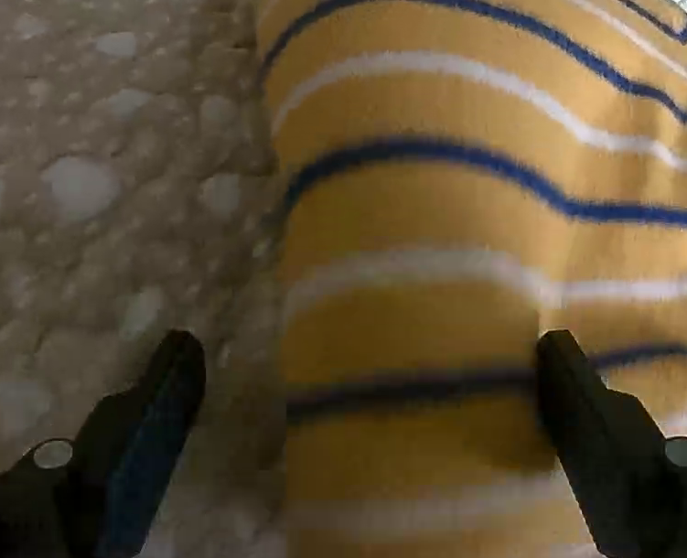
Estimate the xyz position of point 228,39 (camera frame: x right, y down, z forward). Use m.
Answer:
(-0.038, -0.076, 0.167)

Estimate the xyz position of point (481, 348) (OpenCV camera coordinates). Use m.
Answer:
(0.023, 0.012, 0.094)

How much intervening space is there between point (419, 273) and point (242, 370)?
60 millimetres

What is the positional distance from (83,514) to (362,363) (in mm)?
51

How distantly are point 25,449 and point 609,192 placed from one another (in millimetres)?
153

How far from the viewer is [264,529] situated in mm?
124

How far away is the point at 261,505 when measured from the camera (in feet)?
0.413

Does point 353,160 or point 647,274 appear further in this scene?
point 647,274

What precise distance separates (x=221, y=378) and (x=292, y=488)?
0.141 feet

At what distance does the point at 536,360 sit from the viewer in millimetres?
100

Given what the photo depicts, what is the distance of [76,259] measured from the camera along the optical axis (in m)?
0.129

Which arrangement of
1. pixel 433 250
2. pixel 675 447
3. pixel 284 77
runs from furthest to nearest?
pixel 284 77, pixel 433 250, pixel 675 447

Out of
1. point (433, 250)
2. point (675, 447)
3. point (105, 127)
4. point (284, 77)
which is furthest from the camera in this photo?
point (105, 127)

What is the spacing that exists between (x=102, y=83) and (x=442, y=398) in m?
0.127

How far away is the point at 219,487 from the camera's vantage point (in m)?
0.124

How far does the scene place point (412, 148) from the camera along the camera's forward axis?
10.0 cm

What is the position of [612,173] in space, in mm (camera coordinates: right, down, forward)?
(68, -25, 130)

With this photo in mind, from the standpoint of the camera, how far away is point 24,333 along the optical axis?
0.389ft

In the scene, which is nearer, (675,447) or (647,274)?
(675,447)

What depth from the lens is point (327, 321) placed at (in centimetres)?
9.8

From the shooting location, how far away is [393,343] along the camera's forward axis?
0.093m

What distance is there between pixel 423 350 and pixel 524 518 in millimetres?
35
